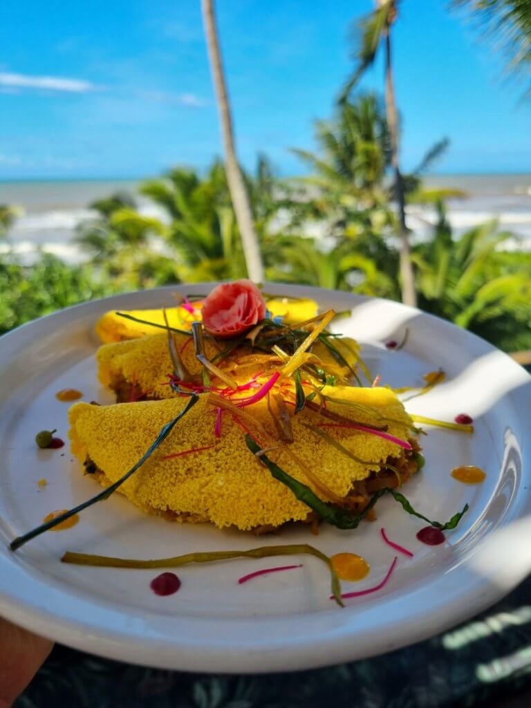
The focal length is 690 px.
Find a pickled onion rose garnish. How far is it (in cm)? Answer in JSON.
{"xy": [233, 308], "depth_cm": 38.5}
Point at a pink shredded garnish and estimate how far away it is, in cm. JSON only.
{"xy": [369, 431], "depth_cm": 30.0}
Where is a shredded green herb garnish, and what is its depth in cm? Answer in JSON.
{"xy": [203, 558], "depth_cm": 25.7}
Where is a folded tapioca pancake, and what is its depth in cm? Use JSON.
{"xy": [228, 458], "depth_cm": 28.9}
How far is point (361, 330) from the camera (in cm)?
47.9
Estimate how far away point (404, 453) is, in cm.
30.3
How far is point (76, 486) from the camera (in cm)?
30.5
